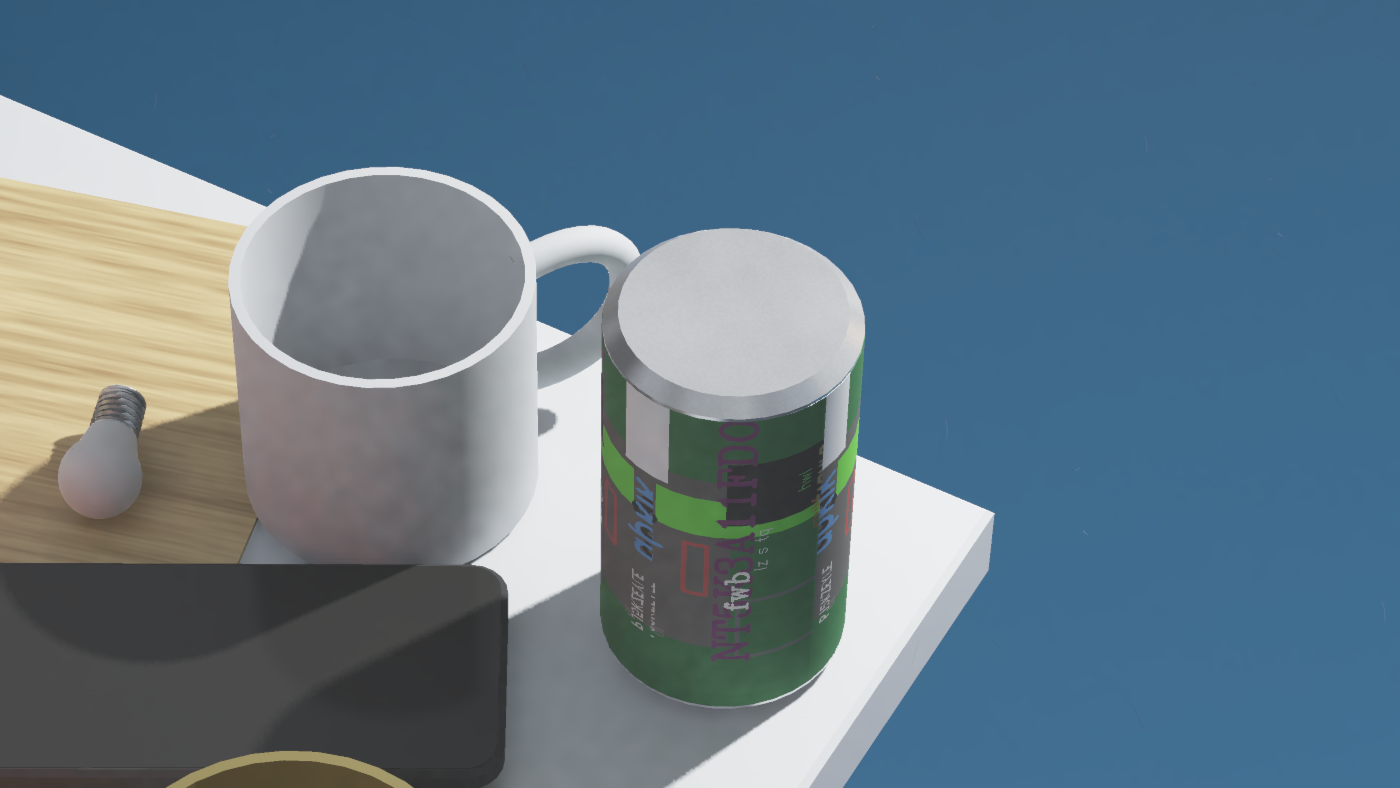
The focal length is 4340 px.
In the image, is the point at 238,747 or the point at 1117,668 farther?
the point at 1117,668

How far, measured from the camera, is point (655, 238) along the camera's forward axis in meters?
2.483

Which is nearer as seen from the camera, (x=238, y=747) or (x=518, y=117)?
(x=238, y=747)

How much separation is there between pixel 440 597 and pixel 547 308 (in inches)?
50.49

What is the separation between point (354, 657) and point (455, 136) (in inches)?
55.25

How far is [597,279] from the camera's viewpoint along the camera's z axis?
2460mm

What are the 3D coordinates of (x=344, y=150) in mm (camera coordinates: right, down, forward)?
(-207, -142, 2526)

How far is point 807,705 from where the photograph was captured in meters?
1.156

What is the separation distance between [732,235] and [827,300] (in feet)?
0.107

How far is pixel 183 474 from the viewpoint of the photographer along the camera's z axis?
1204 mm

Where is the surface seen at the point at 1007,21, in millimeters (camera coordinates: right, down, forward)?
(185, -224, 2612)

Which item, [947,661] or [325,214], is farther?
[947,661]

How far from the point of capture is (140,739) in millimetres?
1131

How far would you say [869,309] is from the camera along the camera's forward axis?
2.448 m

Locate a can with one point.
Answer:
[728, 465]

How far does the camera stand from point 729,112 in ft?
8.380

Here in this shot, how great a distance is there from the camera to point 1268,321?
2448mm

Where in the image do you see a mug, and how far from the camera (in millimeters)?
(395,314), 1217 millimeters

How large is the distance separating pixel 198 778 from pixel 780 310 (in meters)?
0.186
